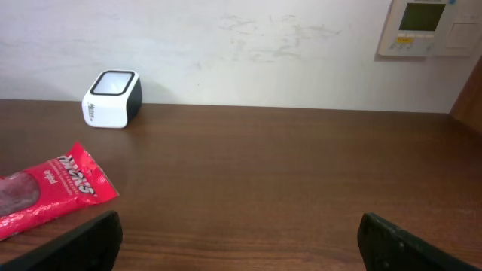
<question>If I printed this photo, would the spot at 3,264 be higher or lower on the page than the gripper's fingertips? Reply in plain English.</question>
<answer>The spot at 3,264 is lower in the photo.</answer>
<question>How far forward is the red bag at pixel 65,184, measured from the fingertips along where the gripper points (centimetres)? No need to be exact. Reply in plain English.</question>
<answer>The forward offset of the red bag at pixel 65,184 from the gripper's fingertips along the approach axis is 18 centimetres.</answer>
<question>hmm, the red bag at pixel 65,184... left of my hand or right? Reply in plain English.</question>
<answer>From the hand's current position, the red bag at pixel 65,184 is to the left.</answer>
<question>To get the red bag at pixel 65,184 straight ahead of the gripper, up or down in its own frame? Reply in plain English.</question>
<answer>In the tool frame, the vertical direction toward the red bag at pixel 65,184 is down.</answer>
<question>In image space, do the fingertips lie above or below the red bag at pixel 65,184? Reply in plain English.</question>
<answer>In the camera image, the fingertips are below the red bag at pixel 65,184.</answer>
